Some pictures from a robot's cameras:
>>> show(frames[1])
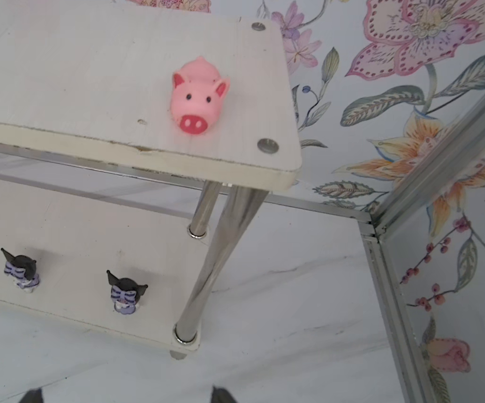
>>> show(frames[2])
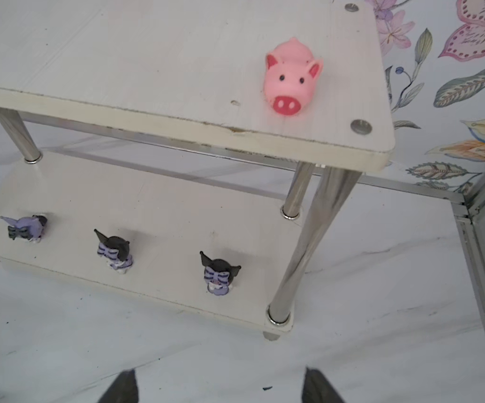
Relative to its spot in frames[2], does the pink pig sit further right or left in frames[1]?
left

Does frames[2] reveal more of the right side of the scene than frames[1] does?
no

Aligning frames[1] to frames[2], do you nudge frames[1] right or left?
right

